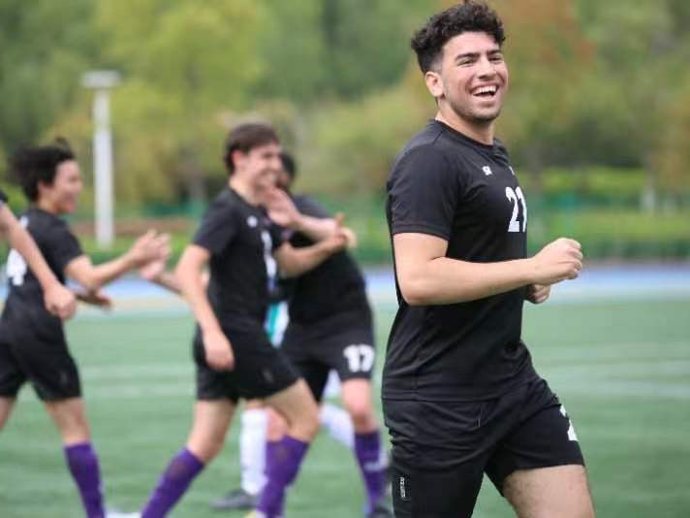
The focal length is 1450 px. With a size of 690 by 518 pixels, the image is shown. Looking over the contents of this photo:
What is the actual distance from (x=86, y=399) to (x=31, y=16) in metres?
57.8

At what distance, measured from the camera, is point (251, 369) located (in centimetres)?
725

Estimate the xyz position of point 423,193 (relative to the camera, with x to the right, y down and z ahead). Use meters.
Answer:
(0.25, -0.21, 4.56)

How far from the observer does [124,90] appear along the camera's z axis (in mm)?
48099

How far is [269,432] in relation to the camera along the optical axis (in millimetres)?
8223

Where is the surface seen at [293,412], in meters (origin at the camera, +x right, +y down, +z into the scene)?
(-0.27, 0.79, 7.45)

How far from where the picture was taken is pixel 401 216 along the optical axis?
458cm

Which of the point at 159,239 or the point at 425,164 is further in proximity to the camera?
the point at 159,239

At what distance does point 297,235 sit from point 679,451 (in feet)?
11.8

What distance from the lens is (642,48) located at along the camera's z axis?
6405cm

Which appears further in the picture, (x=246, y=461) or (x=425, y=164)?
(x=246, y=461)

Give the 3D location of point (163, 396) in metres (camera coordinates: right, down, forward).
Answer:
(-1.79, 1.35, 14.20)

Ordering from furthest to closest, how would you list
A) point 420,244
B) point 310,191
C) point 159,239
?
point 310,191 > point 159,239 > point 420,244

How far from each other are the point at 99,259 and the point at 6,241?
100 feet

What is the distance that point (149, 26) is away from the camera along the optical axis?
48.2 meters

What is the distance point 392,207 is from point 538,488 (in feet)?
3.49

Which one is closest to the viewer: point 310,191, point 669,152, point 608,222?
point 608,222

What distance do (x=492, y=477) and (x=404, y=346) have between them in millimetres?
562

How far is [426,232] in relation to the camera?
4.53 metres

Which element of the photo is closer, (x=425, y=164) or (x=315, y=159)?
(x=425, y=164)

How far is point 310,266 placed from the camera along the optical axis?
26.3 ft

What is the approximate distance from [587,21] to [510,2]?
2266 centimetres

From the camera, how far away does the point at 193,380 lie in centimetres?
1553
